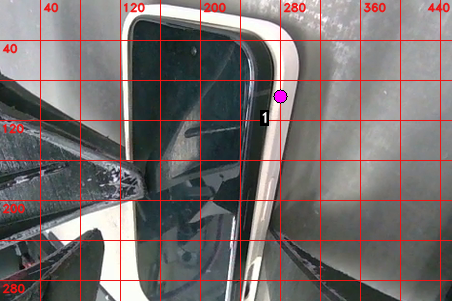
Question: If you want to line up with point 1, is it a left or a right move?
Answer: Right.

